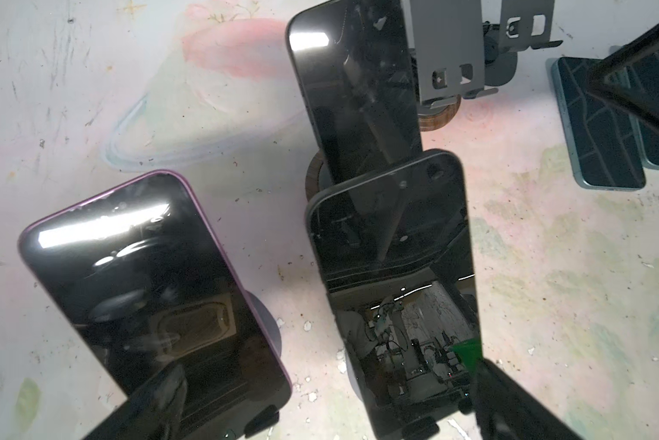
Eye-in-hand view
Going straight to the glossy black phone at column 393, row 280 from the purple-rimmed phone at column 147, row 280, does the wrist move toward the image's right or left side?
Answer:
right
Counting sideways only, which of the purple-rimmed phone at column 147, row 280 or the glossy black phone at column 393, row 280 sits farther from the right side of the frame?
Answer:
the purple-rimmed phone
